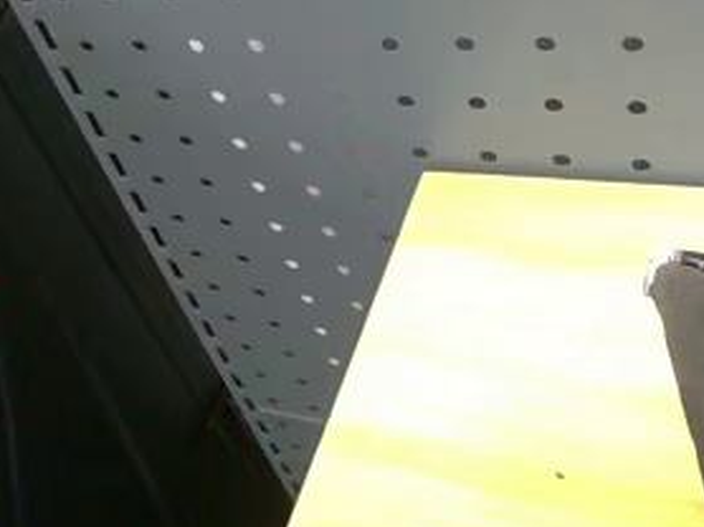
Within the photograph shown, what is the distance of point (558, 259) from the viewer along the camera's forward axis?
334 mm

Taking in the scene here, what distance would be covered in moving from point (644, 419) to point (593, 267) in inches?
2.28

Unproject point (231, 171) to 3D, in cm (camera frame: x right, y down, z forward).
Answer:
(-5.3, -4.1, 43.9)

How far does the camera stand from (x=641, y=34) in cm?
30.0

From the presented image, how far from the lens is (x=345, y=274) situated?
1.553ft

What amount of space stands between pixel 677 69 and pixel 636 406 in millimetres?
100

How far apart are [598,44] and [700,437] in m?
0.226

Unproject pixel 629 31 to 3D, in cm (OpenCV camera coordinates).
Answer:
(8.1, -6.9, 30.1)

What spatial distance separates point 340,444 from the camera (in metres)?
0.308

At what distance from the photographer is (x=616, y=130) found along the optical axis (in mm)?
332

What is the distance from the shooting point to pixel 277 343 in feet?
1.822

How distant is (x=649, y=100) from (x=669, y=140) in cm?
1.7

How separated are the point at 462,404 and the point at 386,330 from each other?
40mm

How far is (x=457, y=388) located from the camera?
31.1 cm

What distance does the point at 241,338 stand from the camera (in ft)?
1.849

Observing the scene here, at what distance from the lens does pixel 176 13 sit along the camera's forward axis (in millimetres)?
368

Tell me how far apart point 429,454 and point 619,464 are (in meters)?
0.052

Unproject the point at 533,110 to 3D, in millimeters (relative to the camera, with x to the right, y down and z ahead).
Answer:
(59, -51, 338)
